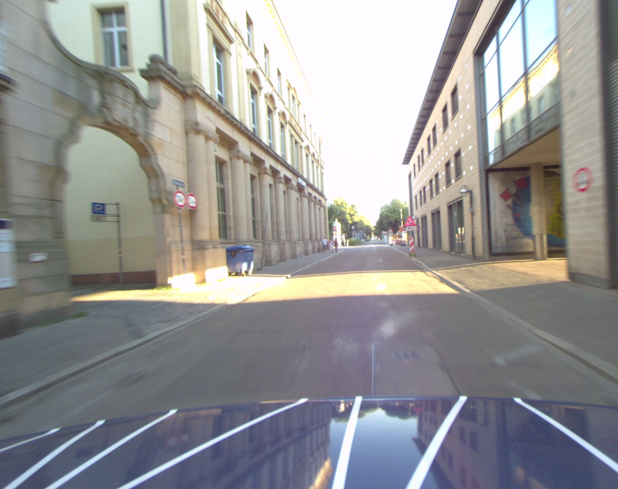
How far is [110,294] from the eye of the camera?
11760 millimetres

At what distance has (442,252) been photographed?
21.4 meters

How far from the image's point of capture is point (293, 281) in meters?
13.5

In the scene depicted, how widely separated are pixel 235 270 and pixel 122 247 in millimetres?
4047

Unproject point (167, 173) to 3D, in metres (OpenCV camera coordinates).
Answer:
(-4.63, -2.41, 11.42)

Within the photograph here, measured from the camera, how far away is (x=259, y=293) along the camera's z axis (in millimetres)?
10854

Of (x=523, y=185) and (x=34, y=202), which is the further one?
(x=523, y=185)

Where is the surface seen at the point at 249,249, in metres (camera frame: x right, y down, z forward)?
(-2.51, 0.24, 14.54)

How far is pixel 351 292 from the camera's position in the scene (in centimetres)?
949

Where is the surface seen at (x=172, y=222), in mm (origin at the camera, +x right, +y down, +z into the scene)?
(-4518, -770, 11505)

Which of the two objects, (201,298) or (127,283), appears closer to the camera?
(201,298)

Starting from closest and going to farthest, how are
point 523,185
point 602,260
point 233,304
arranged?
point 602,260 < point 233,304 < point 523,185

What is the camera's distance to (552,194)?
12.1m

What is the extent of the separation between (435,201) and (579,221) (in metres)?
17.3

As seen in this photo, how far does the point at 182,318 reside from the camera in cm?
792

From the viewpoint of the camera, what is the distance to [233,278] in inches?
576

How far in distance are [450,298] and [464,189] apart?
976cm

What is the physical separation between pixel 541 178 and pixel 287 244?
52.3 ft

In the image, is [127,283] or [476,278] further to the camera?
[127,283]

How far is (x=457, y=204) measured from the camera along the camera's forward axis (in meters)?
17.2

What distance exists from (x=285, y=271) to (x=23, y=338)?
11041 millimetres

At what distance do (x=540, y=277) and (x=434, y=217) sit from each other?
17.1 m

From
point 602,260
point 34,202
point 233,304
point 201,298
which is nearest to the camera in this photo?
point 602,260
